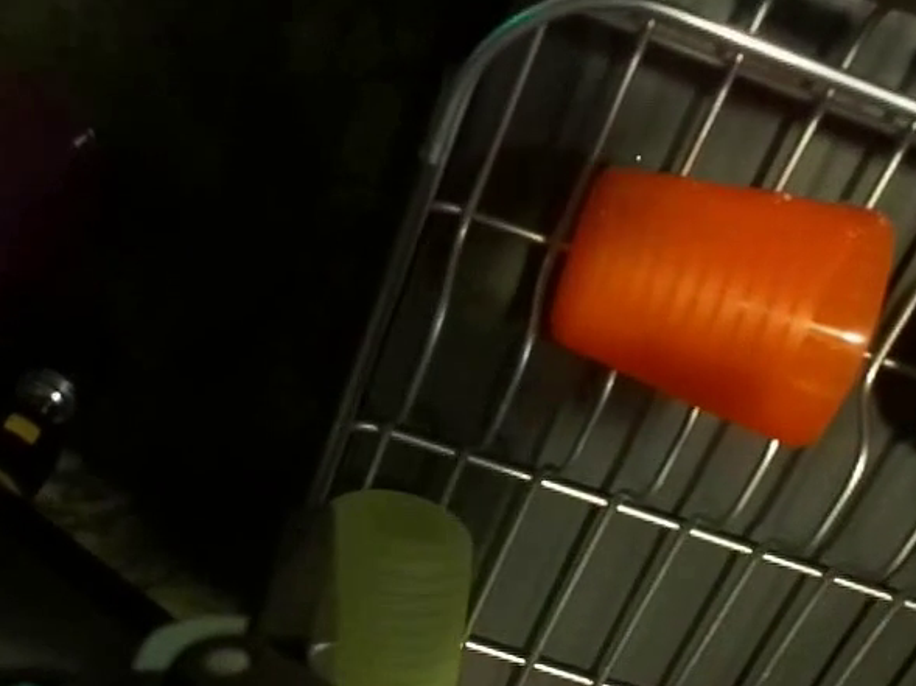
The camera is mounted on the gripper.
the orange cup grip opening: 0.089 m.
lens-to-orange cup distance: 0.329 m.
